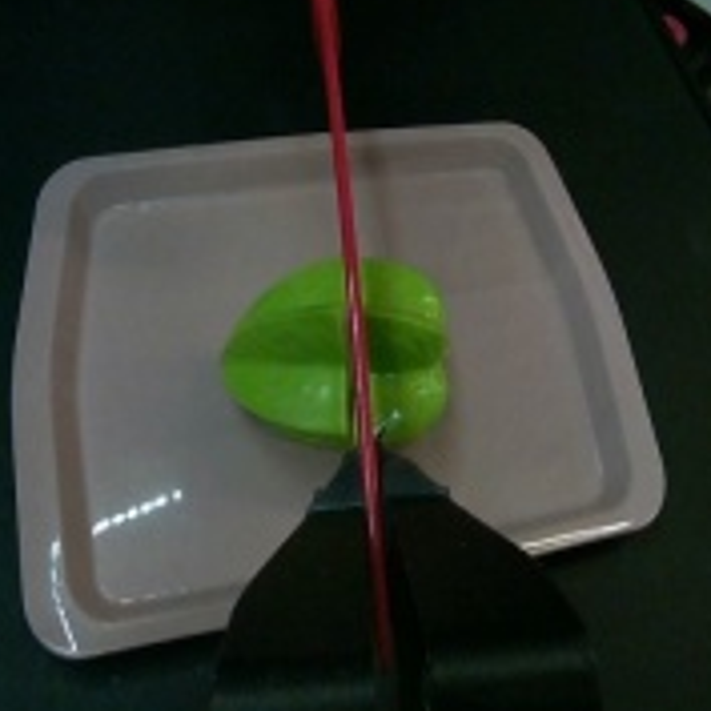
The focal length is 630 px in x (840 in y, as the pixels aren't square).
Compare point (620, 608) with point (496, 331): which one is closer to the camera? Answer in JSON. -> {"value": "point (620, 608)"}
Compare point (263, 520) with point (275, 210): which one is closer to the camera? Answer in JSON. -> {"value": "point (263, 520)"}
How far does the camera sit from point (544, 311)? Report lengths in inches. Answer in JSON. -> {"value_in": 9.5}
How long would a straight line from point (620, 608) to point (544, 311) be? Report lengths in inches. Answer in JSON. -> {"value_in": 3.4}
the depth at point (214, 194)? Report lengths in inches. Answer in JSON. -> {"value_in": 9.6}
